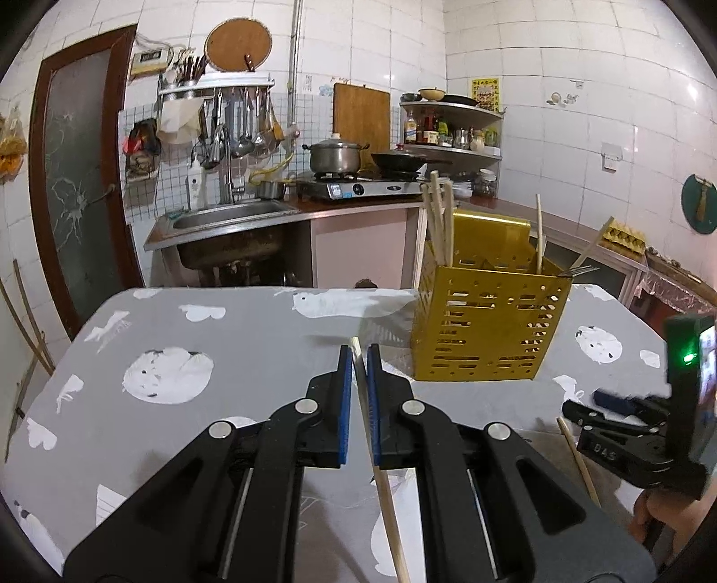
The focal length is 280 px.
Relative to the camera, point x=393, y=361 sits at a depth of 11.8 inches.
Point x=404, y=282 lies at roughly 60.7 inches from the camera.
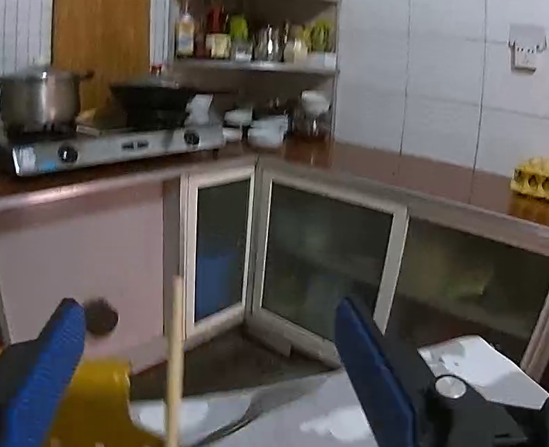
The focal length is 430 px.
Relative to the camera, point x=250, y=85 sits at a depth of 77.7 inches.
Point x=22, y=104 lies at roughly 38.3 inches from the camera.
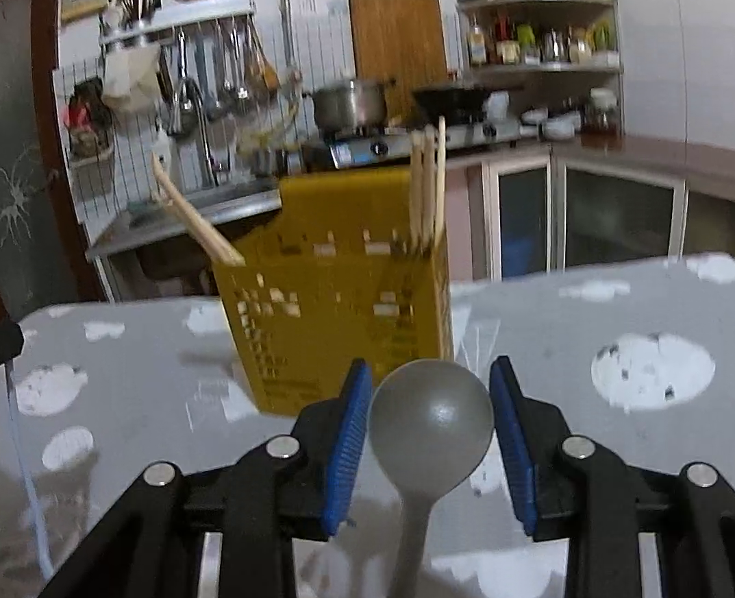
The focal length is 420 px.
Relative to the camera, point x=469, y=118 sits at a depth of 54.6 inches.
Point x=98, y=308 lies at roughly 21.3 inches from the camera.
